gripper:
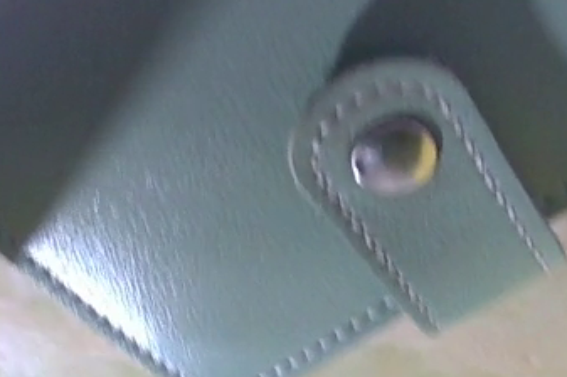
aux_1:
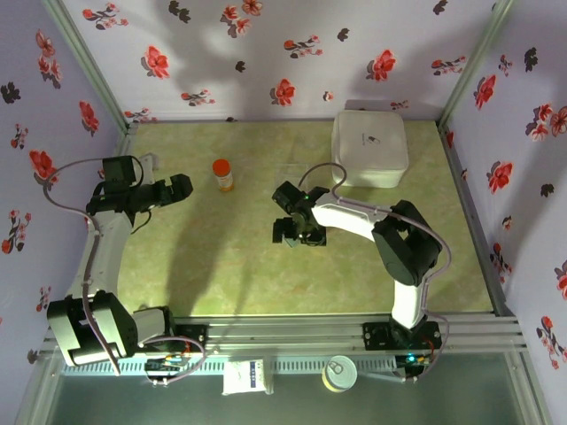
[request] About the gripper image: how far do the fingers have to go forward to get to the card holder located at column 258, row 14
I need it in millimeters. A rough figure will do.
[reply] 7
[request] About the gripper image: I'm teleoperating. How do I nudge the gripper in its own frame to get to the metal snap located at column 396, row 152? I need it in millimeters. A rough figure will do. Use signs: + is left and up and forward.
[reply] -16, 33, 0
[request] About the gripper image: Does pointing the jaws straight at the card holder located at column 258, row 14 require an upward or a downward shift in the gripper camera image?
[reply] up
